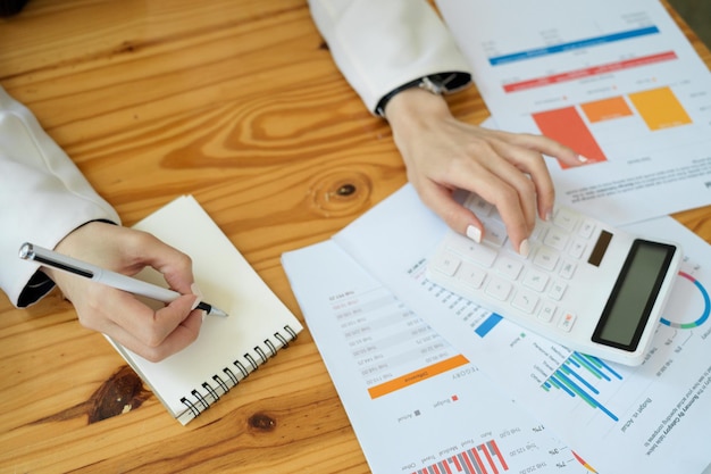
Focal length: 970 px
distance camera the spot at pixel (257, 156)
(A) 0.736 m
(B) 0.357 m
A
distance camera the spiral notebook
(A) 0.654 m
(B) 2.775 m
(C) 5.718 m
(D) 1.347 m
A
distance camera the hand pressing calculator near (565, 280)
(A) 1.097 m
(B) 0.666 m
B
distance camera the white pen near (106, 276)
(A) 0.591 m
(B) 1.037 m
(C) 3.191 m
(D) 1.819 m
A
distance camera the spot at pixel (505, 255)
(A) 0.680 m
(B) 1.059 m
A
